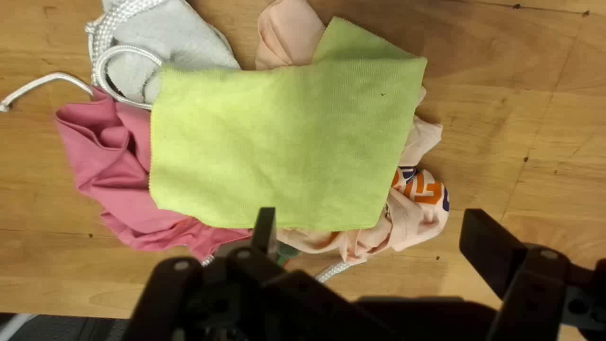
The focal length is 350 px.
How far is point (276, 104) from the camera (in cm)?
31.9
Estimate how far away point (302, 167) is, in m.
0.321
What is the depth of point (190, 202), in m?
0.317
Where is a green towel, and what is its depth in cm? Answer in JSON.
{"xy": [280, 138], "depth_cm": 32.1}
